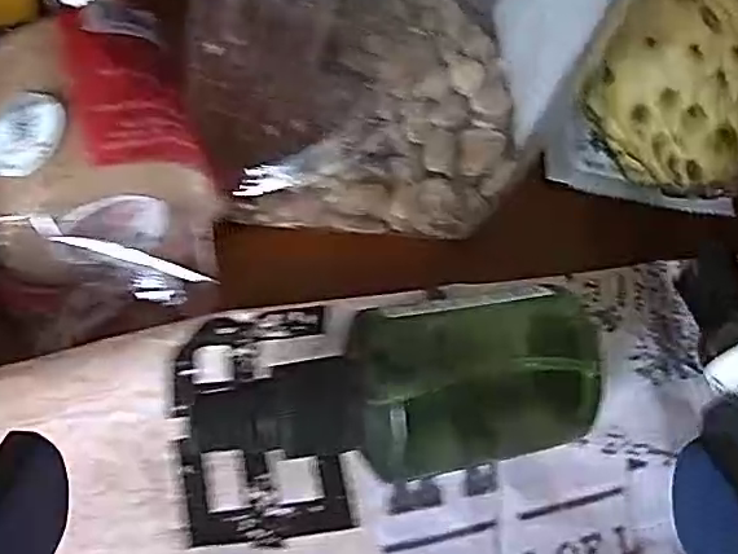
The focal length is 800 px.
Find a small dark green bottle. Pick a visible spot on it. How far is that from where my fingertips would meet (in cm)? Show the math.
Where the fingertips would meet: pixel (364, 431), depth ≈ 13.1 cm
Small dark green bottle: pixel (484, 374), depth ≈ 17.5 cm
Ahead = object depth - fingertip depth = 17.5 - 13.1 = 4.4 cm
Right of the fingertips ≈ 2.7 cm
Down from the fingertips ≈ -0.1 cm
Straight-line distance = √(ahead² + right² + down²) = √(4.4² + 2.7² + (-0.1)²) = 5.2 cm
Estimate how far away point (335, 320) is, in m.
0.194
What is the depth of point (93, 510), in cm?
16.2
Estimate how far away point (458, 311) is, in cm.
17.8
